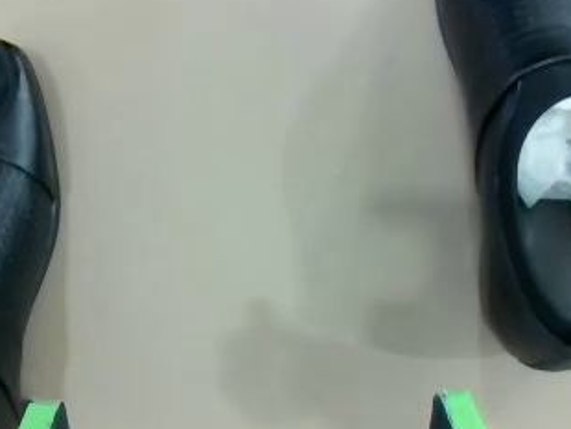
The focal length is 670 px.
Prompt: Need the closer of pixel 126,317 and pixel 562,313 to the camera.
Response: Pixel 562,313

Prompt: What distance separates the counter at 260,23 from the camera? (in cm) A rough figure will do.
Response: 35 centimetres

Prompt: Along the viewing direction, how far away is pixel 490,269? (in cm) A rough figure will do.
Response: 29 centimetres

Prompt: Checking: how far is pixel 356,319 from my camera right now? (in cm) A rough figure will do.
Response: 34 centimetres

Prompt: Along the viewing direction, how far away is pixel 268,229? (in cm) A rough figure will do.
Response: 34 centimetres

Prompt: From the camera, how far is pixel 336,6? (in cm) A rough figure will do.
Response: 35 centimetres

Prompt: Now find how far pixel 126,317 is from the counter at 260,23. (in cm) A rough figure will do.
Response: 17 centimetres

Prompt: What's the distance to pixel 426,337 from the camera position? (in cm) A rough figure will do.
Response: 34 centimetres

